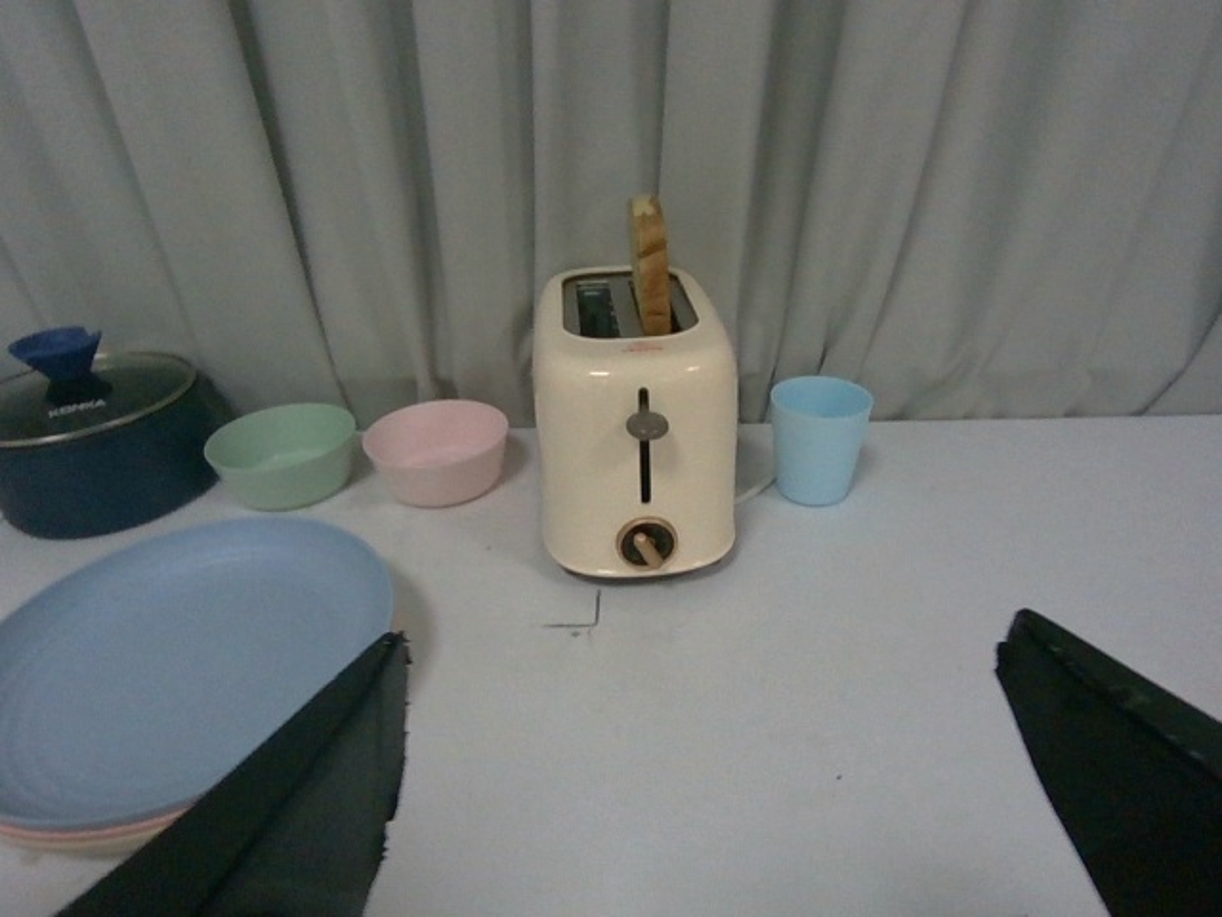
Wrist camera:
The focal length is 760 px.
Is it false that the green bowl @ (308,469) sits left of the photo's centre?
no
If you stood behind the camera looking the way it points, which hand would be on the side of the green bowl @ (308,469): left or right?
left
